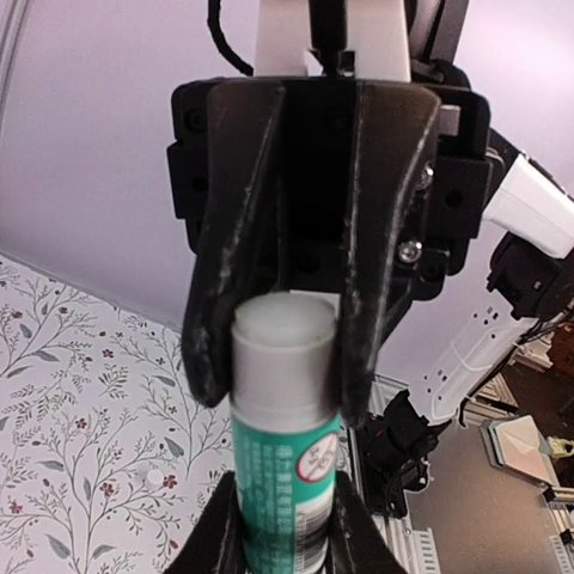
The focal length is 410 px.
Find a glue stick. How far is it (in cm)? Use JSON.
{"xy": [285, 417], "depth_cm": 5.7}
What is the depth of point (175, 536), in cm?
37.1
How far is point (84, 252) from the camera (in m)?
0.64
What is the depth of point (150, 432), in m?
0.47
